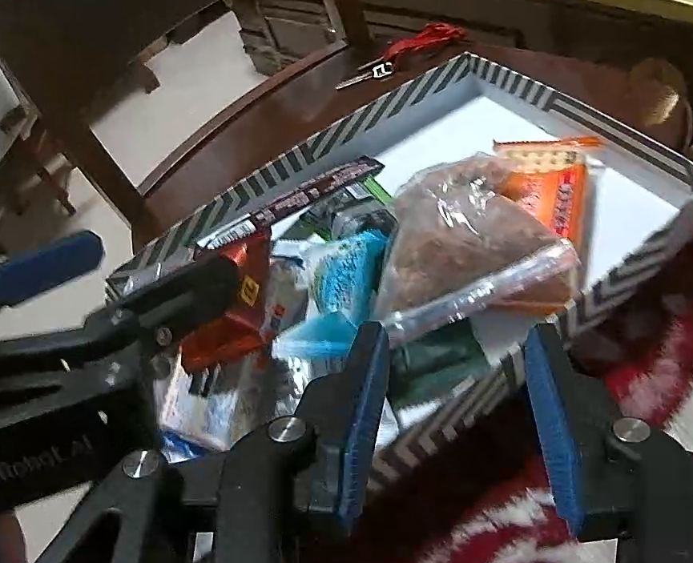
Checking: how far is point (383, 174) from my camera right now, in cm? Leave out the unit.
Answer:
34.3
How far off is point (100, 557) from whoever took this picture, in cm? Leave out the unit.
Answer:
6.4
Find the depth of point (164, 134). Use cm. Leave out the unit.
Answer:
156.5
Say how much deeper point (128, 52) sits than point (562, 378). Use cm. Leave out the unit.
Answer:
31.2
